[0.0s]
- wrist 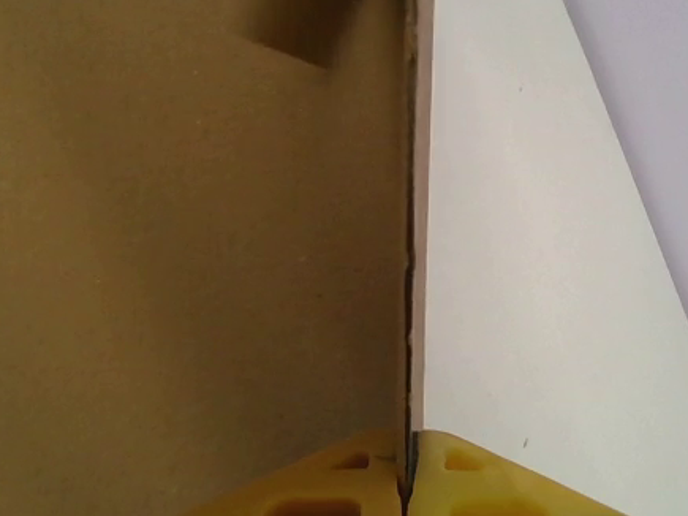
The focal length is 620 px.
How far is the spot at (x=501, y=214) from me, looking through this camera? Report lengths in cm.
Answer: approx. 33.7 centimetres
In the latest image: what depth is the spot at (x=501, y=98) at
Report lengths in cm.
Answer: approx. 36.0 centimetres
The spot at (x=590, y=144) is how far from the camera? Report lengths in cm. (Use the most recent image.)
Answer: approx. 42.3 centimetres
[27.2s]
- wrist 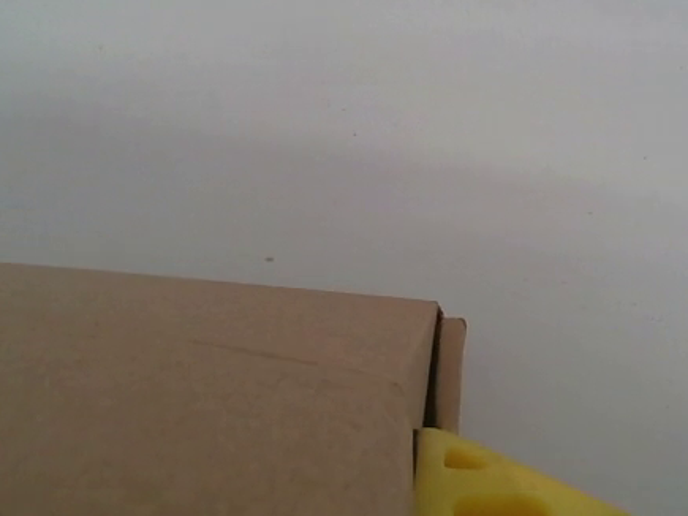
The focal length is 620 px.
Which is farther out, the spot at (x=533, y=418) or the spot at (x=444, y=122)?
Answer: the spot at (x=444, y=122)
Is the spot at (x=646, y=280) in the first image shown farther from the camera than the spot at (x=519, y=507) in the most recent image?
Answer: yes
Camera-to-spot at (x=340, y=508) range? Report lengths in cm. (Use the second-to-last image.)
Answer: approx. 7.3 centimetres
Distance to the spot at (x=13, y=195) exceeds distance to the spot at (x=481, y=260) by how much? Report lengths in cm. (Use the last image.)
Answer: approx. 4.3 centimetres
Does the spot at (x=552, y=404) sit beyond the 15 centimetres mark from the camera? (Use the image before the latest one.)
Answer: yes
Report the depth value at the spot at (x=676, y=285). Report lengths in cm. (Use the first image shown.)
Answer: approx. 47.9 centimetres
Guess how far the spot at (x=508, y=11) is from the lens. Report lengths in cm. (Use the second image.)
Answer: approx. 24.7 centimetres
